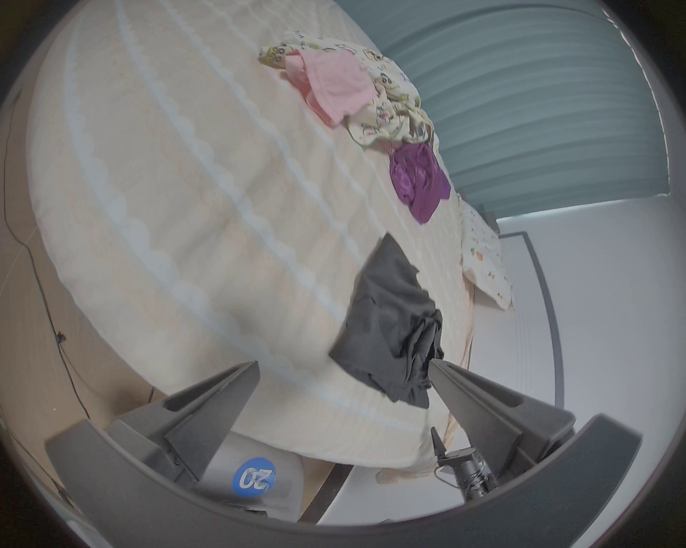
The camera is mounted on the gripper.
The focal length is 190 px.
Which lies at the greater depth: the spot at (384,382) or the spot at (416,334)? spot at (416,334)
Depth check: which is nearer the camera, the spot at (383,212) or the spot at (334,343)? spot at (334,343)
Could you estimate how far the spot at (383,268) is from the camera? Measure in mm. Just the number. 234
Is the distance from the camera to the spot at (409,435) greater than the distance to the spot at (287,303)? Yes
